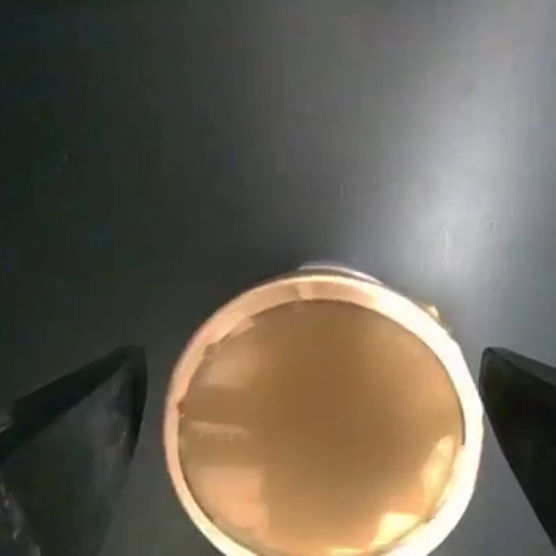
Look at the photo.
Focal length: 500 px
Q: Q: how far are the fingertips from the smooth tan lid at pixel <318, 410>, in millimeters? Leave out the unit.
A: 15
